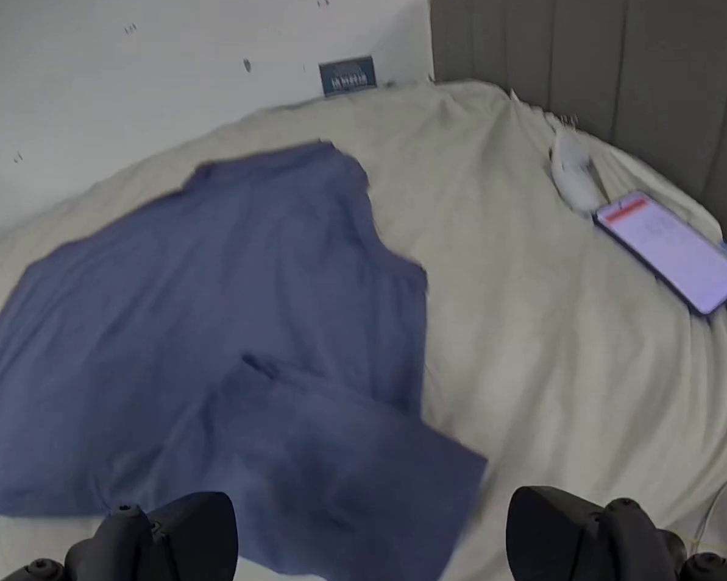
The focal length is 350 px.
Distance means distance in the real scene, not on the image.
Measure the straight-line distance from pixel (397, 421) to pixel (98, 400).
roughly 256 mm
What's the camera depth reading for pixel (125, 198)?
Somewhere near 615 mm.
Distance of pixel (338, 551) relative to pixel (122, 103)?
That's roughly 1359 mm.
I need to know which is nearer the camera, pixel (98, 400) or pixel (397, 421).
Pixel (397, 421) is the nearer one.
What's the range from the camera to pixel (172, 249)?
Pixel (172, 249) sits about 389 mm away.
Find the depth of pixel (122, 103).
Looks like 895 mm.
